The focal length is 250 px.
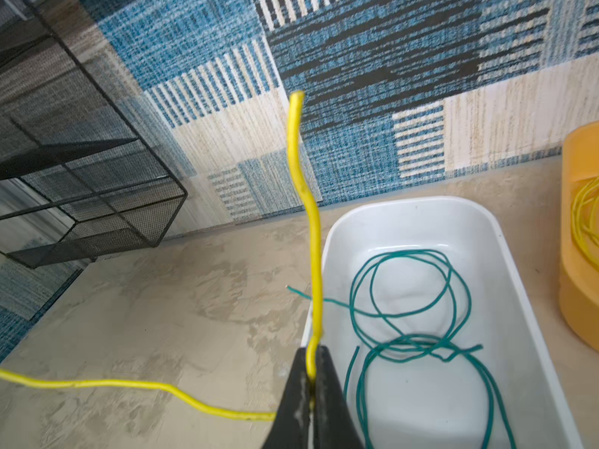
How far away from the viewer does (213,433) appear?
256 millimetres

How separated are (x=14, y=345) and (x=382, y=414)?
74.8 cm

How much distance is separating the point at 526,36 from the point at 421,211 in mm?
235

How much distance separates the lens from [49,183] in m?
0.536

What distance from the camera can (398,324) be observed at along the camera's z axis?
0.253m

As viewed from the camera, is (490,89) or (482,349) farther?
(490,89)

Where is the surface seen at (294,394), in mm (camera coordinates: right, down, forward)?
(-1, 45, 71)

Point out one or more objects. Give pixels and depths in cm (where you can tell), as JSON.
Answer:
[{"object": "yellow cable", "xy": [316, 252]}, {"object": "looped green cable", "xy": [413, 341]}, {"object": "white bin", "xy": [423, 217], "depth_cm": 28.3}, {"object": "yellow coil", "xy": [594, 249], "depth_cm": 23.1}]

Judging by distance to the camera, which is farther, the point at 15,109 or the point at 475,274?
the point at 15,109

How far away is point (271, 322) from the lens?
1.048 feet

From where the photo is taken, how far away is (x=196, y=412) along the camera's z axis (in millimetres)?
279

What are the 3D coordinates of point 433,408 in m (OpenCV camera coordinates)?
(0.109, 0.139, 0.200)

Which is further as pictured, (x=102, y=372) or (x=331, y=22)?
(x=102, y=372)

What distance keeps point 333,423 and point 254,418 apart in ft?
0.767

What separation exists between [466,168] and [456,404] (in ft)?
1.076

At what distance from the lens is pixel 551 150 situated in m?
0.353

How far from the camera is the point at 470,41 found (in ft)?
0.975

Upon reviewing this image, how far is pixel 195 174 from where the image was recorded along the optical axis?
1.601 ft
